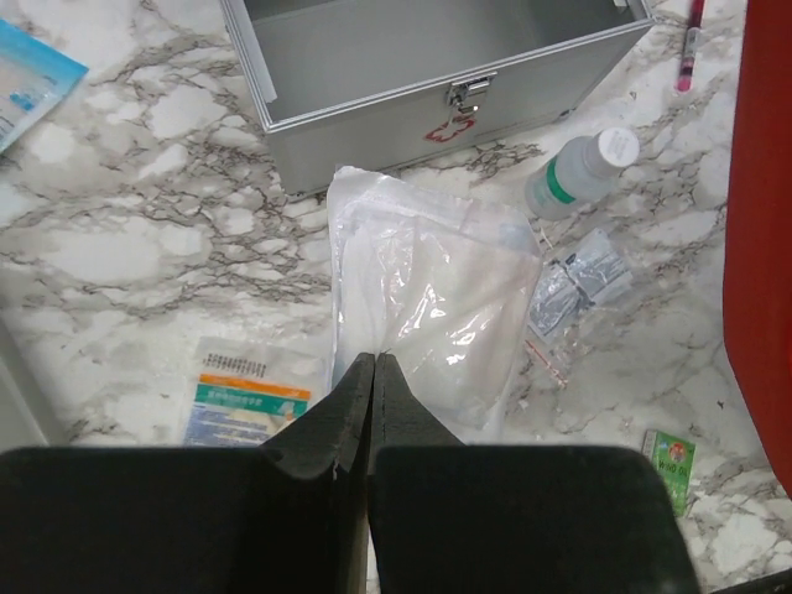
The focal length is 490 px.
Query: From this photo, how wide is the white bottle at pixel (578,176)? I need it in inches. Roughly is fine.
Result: approx. 2 inches
